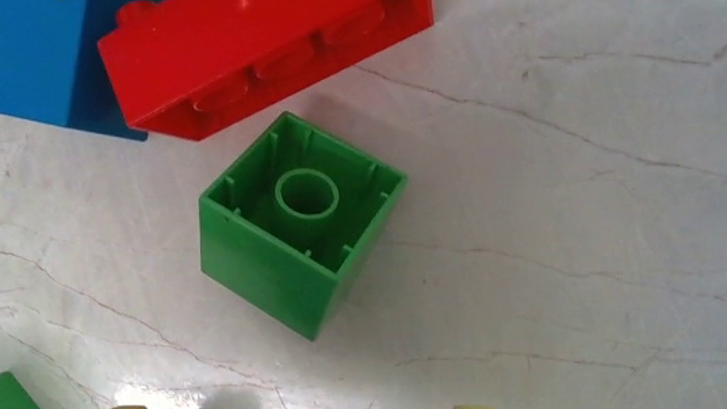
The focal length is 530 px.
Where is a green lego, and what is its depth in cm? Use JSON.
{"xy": [293, 217], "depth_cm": 10.5}
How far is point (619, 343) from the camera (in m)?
0.112
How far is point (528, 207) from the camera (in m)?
0.115
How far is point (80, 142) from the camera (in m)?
0.146
